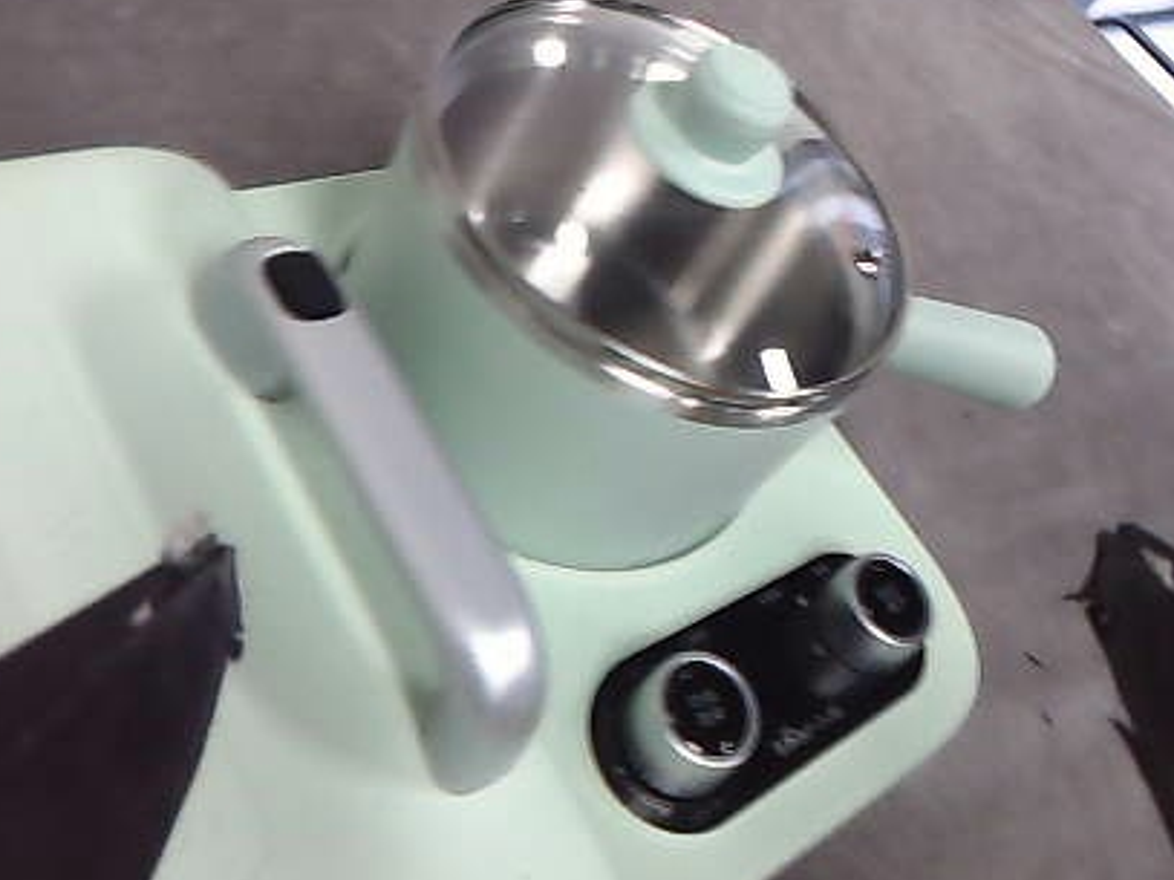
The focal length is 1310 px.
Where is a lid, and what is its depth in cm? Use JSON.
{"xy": [661, 206], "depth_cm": 35.2}
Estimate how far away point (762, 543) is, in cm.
42.7
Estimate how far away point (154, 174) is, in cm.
37.0
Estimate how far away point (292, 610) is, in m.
0.304
